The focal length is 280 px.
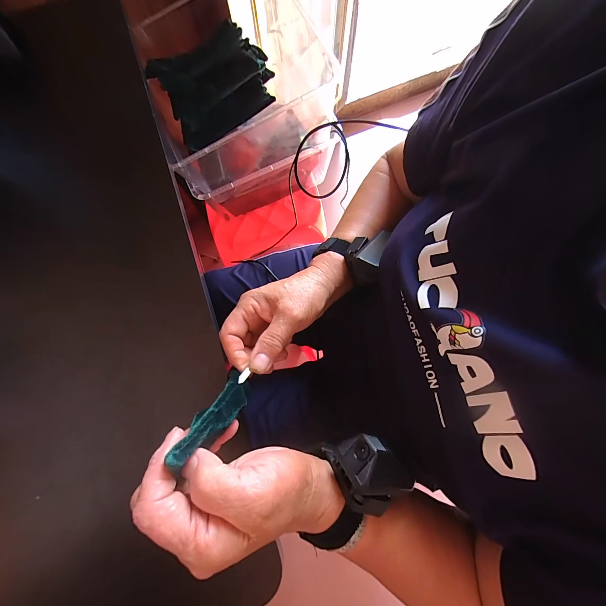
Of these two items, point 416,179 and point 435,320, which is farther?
point 416,179

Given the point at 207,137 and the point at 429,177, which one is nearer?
the point at 429,177

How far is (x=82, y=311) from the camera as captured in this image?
513 mm

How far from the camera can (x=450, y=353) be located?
7.66 inches

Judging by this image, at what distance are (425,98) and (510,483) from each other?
1.561m

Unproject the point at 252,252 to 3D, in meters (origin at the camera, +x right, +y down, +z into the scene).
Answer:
(-0.116, -0.118, 0.659)

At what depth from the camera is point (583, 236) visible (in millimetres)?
140

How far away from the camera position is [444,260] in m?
0.201

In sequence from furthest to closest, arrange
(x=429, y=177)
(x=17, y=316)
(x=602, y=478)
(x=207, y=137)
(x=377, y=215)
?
(x=207, y=137), (x=17, y=316), (x=377, y=215), (x=429, y=177), (x=602, y=478)

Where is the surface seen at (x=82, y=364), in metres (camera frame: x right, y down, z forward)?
(-0.395, 0.111, 0.512)

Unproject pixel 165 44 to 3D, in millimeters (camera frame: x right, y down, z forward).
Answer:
(-277, -521, 575)

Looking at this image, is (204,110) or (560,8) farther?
(204,110)

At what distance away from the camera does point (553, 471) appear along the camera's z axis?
0.151 meters

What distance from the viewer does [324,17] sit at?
0.804 m

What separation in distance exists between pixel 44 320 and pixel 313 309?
48.8 cm

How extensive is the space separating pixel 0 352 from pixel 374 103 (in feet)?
4.740

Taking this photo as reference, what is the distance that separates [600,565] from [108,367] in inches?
25.47

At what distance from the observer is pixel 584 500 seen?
138 mm

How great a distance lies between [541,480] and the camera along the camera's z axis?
0.157m

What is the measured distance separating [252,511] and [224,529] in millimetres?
19

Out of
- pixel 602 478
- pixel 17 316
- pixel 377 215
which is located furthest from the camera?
pixel 17 316

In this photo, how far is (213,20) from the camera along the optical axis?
1.730 feet

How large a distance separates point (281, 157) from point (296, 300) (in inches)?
16.77
